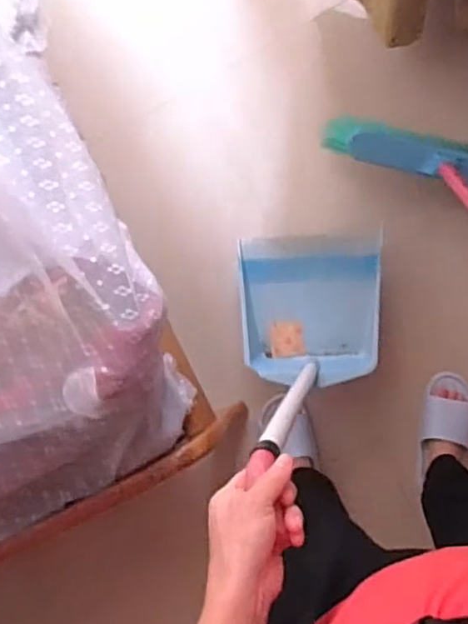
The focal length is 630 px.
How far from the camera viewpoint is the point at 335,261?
1145mm

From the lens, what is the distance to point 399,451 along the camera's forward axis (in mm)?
1255

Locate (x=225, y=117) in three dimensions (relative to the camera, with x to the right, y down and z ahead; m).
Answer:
(-0.015, -0.376, 1.252)

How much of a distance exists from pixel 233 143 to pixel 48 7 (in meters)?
0.443

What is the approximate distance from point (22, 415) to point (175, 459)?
0.248 metres

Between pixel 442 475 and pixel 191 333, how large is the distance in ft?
1.808

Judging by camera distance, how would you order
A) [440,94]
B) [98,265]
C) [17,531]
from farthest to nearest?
[440,94] > [17,531] > [98,265]

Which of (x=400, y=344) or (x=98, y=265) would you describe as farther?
(x=400, y=344)

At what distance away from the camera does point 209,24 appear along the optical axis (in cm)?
123.8

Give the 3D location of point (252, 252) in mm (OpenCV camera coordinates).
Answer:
(36, -108, 1167)

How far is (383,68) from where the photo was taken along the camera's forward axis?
116.0 cm

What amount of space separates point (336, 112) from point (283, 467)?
0.880 m

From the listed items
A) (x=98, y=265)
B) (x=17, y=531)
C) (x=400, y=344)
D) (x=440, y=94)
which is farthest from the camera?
(x=400, y=344)

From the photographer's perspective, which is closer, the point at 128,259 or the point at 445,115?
the point at 128,259

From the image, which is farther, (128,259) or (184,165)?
(184,165)

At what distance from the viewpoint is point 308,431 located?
1229mm

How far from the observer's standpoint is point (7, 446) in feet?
2.736

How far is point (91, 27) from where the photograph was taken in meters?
1.260

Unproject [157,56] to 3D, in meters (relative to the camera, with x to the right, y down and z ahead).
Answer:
(-0.144, -0.490, 1.258)

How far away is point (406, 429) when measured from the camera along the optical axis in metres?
1.258

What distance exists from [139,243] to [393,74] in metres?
0.584

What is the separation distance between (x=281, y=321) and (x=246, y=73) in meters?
0.474

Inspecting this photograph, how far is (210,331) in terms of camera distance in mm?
1267
